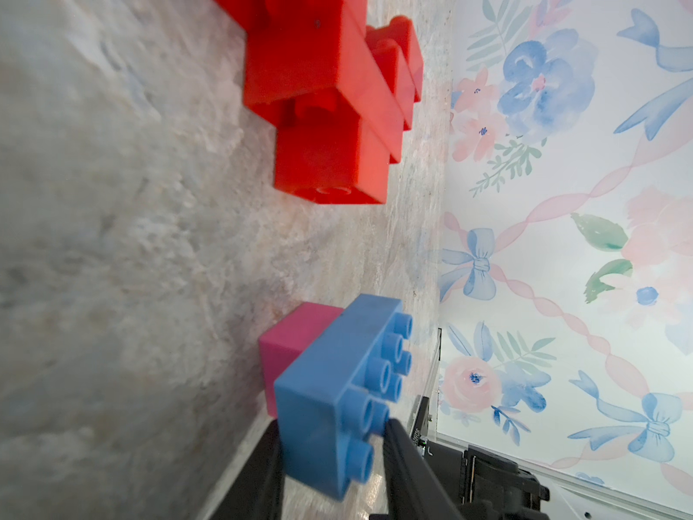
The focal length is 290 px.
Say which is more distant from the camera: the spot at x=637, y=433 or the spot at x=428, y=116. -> The spot at x=637, y=433.
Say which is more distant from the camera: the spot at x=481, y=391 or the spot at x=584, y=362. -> The spot at x=481, y=391.
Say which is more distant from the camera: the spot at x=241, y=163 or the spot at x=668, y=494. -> The spot at x=668, y=494.
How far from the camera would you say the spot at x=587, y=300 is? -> 54.4 centimetres.
